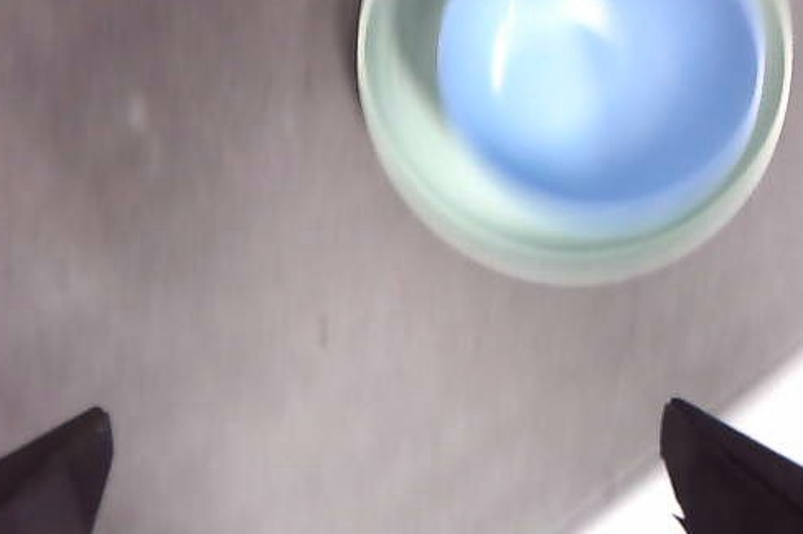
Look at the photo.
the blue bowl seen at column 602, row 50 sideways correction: right by 10.2 centimeters
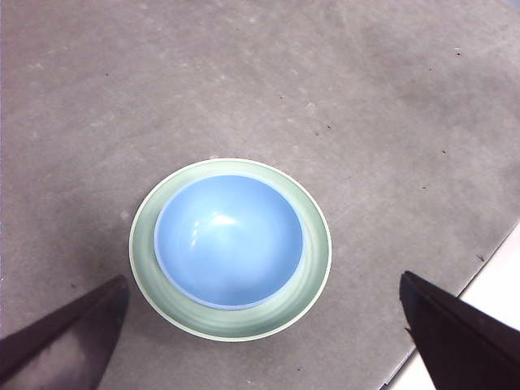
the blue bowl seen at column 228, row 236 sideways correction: left by 4.1 centimeters
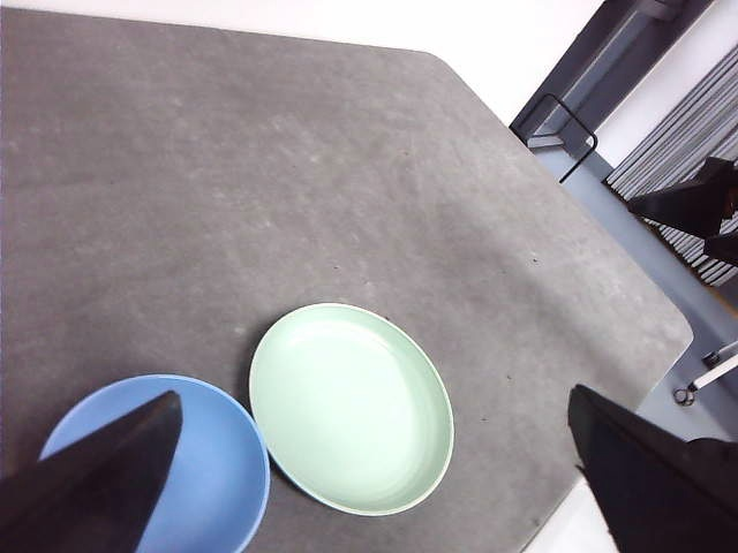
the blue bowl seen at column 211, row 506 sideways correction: left by 11.6 centimeters
